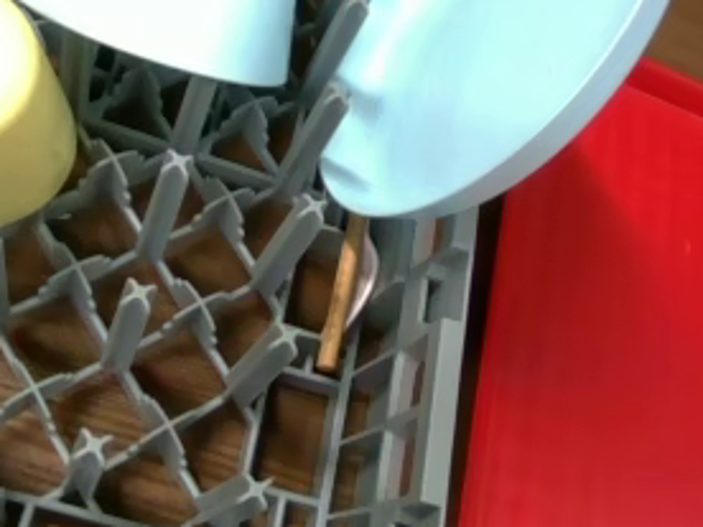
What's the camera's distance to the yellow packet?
can't see any yellow packet
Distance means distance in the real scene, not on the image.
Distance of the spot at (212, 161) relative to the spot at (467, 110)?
4.7 inches
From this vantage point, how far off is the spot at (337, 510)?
13.5 inches
